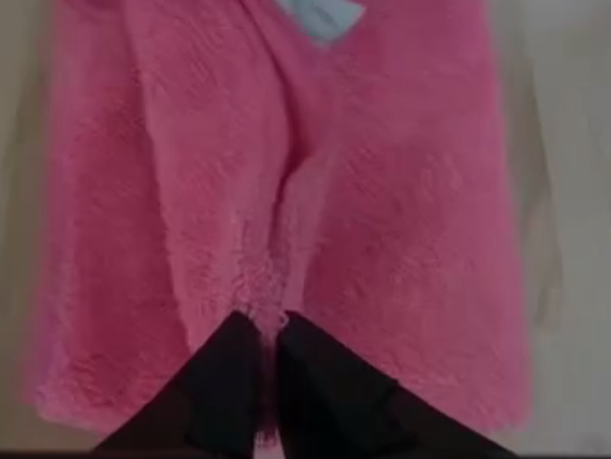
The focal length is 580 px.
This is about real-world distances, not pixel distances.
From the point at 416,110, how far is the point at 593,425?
0.12 meters

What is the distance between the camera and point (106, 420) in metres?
0.13

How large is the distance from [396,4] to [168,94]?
91mm

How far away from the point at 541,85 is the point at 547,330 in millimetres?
99

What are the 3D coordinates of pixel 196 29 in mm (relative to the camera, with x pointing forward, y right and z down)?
(145, -28, -50)

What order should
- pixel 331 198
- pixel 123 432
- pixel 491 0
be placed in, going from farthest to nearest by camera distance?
pixel 491 0
pixel 331 198
pixel 123 432

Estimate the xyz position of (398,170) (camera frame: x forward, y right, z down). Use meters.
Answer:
(0.175, 0.026, -0.017)

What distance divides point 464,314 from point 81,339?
0.342ft

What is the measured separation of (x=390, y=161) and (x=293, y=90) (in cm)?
4.2

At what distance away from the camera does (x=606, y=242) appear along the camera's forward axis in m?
0.23

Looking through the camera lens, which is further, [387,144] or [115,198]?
[387,144]

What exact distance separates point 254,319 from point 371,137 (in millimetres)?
87

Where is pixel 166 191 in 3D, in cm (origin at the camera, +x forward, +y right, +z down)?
(13.3, -3.3, -0.9)

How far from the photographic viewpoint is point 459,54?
0.20 meters

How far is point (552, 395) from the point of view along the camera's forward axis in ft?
0.65

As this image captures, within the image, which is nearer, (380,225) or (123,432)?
(123,432)

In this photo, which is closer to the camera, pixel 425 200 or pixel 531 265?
pixel 425 200

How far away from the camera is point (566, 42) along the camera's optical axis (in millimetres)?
259

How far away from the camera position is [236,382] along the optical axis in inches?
2.88

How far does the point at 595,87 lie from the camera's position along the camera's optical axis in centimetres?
25.8

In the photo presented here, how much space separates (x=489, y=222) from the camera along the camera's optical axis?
0.18 m

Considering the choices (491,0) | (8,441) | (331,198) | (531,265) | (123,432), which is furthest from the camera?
(491,0)

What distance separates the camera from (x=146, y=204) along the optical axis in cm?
14.1
